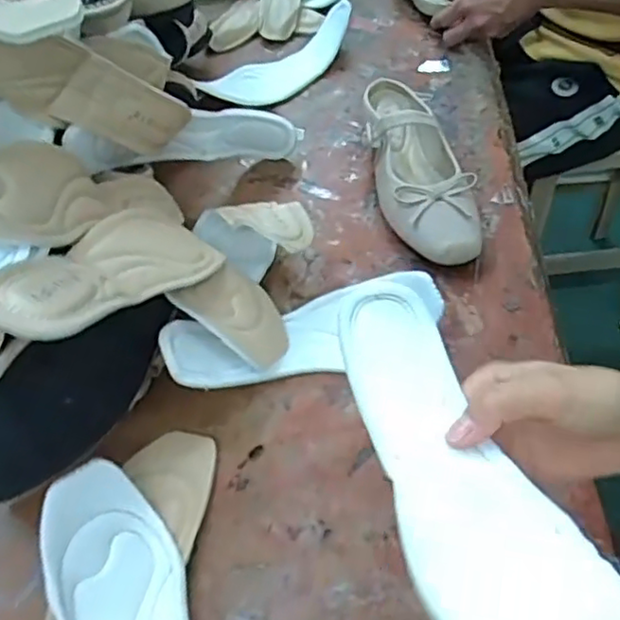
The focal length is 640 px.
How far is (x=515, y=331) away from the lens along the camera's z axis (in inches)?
20.37

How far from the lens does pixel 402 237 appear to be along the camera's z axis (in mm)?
565

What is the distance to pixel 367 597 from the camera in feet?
1.405

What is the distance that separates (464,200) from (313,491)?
271mm

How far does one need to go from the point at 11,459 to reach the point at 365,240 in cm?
31.9

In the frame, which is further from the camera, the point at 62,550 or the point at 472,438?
the point at 62,550

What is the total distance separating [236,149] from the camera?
62.8 centimetres

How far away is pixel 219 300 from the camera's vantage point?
511mm

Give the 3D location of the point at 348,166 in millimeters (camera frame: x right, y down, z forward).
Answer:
(42, -151, 651)

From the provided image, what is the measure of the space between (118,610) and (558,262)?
3.205 feet

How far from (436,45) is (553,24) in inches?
7.82

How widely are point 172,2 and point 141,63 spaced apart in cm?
13.3

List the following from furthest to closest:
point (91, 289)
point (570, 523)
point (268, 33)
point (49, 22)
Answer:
1. point (268, 33)
2. point (91, 289)
3. point (49, 22)
4. point (570, 523)

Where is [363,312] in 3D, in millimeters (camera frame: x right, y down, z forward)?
(30, 0, 349)

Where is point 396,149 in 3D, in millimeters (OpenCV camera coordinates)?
(91, -170, 649)

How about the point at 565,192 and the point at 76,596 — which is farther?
the point at 565,192

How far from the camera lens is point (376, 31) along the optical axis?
0.780m

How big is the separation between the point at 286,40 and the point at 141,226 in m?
0.410

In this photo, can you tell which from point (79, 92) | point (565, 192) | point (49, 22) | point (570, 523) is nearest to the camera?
point (570, 523)

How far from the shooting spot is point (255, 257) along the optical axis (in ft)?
1.906

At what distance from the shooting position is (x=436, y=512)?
0.283 metres

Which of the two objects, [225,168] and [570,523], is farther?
[225,168]

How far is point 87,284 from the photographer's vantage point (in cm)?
40.7
